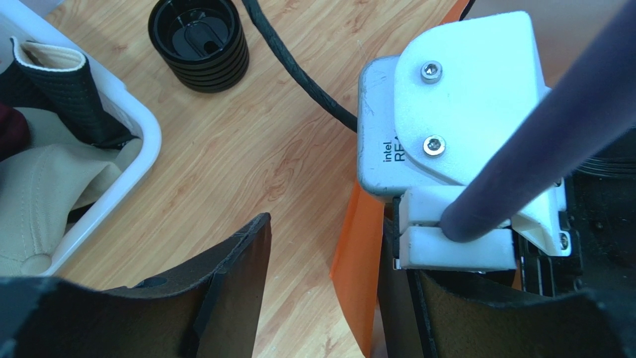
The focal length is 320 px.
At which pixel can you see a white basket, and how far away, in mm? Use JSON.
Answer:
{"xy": [145, 131], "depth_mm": 268}

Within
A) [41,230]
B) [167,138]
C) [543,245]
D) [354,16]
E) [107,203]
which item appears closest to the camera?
[543,245]

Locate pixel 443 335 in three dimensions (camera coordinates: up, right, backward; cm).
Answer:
(-3.1, 2.4, -6.4)

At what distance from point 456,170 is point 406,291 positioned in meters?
0.035

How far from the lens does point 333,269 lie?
1.173 ft

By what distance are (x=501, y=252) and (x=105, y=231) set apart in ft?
1.280

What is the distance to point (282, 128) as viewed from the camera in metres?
0.391

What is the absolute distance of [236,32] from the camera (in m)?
0.320

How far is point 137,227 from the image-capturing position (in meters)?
0.352

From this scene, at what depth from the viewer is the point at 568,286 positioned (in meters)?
0.105

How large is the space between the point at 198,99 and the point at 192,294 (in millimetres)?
366

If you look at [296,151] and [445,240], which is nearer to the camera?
[445,240]

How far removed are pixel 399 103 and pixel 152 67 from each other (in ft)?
1.275

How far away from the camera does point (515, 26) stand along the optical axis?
87 millimetres

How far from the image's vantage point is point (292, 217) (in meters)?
0.375

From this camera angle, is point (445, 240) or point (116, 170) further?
point (116, 170)

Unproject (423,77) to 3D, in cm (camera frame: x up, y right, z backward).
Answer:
(2.8, 2.7, -8.6)

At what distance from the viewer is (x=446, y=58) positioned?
0.289ft
